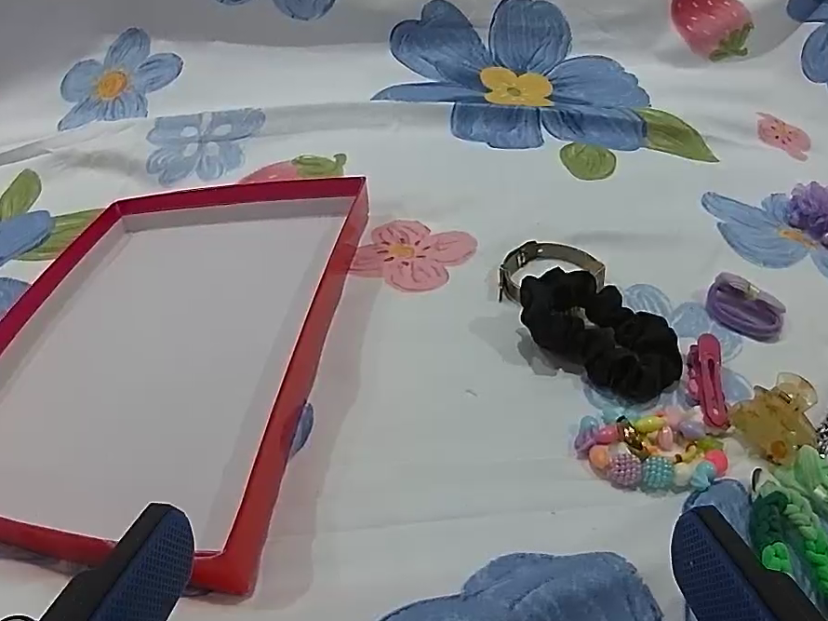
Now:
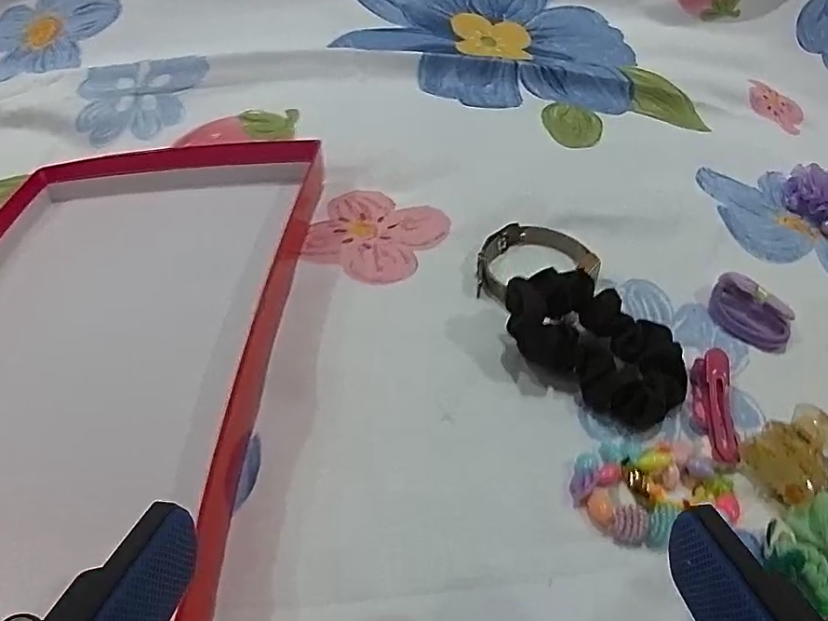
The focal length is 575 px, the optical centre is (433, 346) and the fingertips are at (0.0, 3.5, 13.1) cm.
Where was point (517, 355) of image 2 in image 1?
[531, 343]
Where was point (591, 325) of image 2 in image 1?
[595, 318]
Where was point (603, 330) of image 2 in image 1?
[606, 322]
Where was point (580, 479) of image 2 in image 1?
[583, 436]
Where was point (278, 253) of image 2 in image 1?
[327, 270]
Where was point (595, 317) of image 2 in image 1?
[599, 311]
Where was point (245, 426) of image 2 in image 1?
[299, 400]
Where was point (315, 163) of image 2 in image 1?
[361, 197]
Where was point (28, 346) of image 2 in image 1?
[108, 344]
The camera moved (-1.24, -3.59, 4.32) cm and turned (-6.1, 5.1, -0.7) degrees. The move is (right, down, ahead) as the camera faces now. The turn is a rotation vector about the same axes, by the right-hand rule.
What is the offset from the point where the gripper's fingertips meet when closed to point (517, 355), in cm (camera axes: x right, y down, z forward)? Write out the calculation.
Same point in image 1: (531, 343)
Lens distortion: small
Without the rotation = (531, 343) rotated by (6.1, -5.1, 0.7) degrees = (480, 283)
Shift in y = 283 − 355 = -72 px
Pixels from centre = 283 − 346 = -63 px
Depth = (focal length × move down − pixels from centre × move ahead) / shift = (575 × (-3.59) − (-63) × 4.32) / (-72) = (-2064.25 − (-272.16)) / (-72) = -1792.09 / (-72) = 24.9 cm
Right of the camera = (x − centre x) × depth / focal length = (517 − 433) × 24.9 / 575 = 3.6 cm
Down from the camera = (y − centre y) × depth / focal length = (355 − 346) × 24.9 / 575 = 0.4 cm
Offset = (right, down, depth) − fingertips = (3.6, 0.4, 24.9) − (0.0, 3.5, 13.1) = (3.6, -3.1, 11.8) cm
Between the fingers? no
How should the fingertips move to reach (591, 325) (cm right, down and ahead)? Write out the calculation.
Same point in image 1: (595, 318)
Lens distortion: small
Without the rotation = (595, 318) rotated by (6.1, -5.1, 0.7) degrees = (543, 259)
Shift in y = 259 − 325 = -66 px
Pixels from centre = 259 − 346 = -87 px
Depth = (focal length × move down − pixels from centre × move ahead) / shift = (575 × (-3.59) − (-87) × 4.32) / (-66) = (-2064.25 − (-375.84)) / (-66) = -1688.41 / (-66) = 25.6 cm
Right of the camera ≈ 7.2 cm
Down from the camera ≈ -1.0 cm
Offset = (right, down, depth) − fingertips = (7.2, -1.0, 25.6) − (0.0, 3.5, 13.1) = (7.2, -4.5, 12.5) cm
Between the fingers? no
